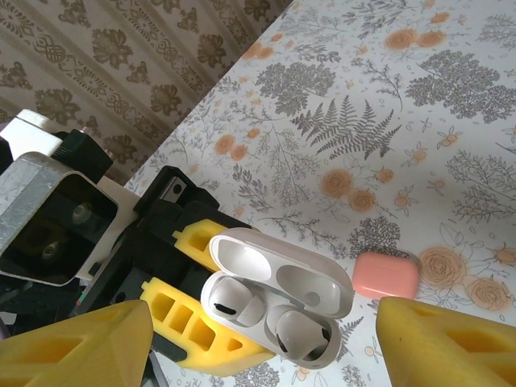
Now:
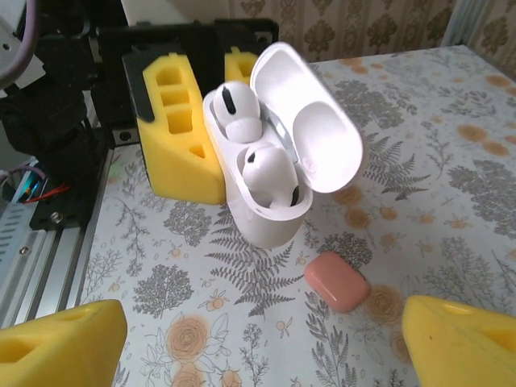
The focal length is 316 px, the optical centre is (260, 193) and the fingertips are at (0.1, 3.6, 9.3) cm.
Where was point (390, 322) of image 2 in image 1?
[457, 280]
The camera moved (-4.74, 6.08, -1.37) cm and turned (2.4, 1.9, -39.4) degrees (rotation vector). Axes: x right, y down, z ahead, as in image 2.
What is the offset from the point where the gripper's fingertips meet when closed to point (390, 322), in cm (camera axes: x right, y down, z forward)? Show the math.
Match in image 1: (457, 280)
Lens distortion: small
Without the rotation = (457, 280) rotated by (-2.4, -1.9, 39.4) degrees = (343, 395)
Disparity in y = 395 - 322 = 73 px
Pixels from centre = 395 - 193 = 202 px
Depth = (focal length × move down - pixels from centre × move ahead) / disparity = (316 × 6.08 - 202 × (-1.37)) / 73 = (1921.28 - (-276.74)) / 73 = 2198.02 / 73 = 30.1 cm
Right of the camera ≈ 12.6 cm
Down from the camera ≈ 12.5 cm
From the fingertips = (right, down, depth) - fingertips = (12.6, 12.5, 30.1) - (0.1, 3.6, 9.3) = (12.5, 8.9, 20.8) cm
Between the fingers? no
